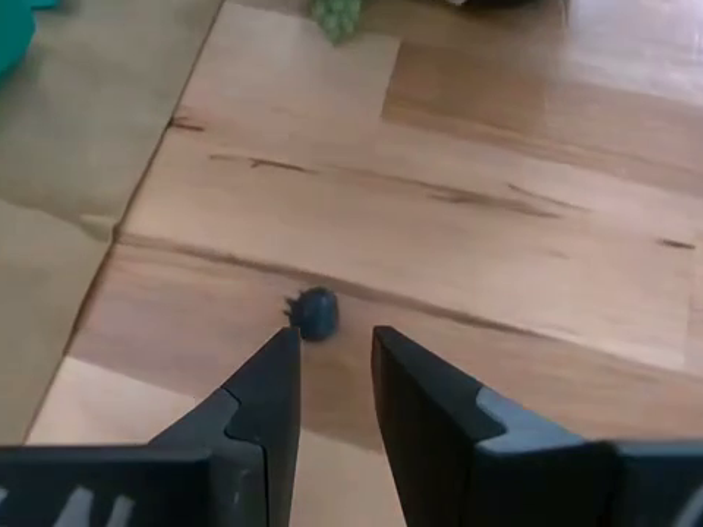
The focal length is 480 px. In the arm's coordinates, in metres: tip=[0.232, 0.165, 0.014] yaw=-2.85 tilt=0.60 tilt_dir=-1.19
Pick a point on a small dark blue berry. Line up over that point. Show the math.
Small dark blue berry: at (318, 311)
Spot straight below the gripper: (340, 351)
Offset right in the picture ≈ -0.006 m
Offset up in the picture ≈ 0.010 m
Picture right, in the arm's axes = (cos(yaw), sin(yaw)) = (cos(-2.85), sin(-2.85)) = (-0.958, -0.287)
Picture up, in the arm's axes = (-sin(yaw), cos(yaw)) = (0.287, -0.958)
Move = offset right · picture right + offset up · picture up = -0.006 · (-0.958, -0.287) + 0.010 · (0.287, -0.958) = (0.009, -0.008) m
Goal = tip + move = (0.232, 0.165) + (0.009, -0.008) = (0.241, 0.157) m
Distance to move = √(0.009² + (-0.008)²) = 0.012 m
Lined up already (within 0.02 m)? 0.012 < 0.02, so yes
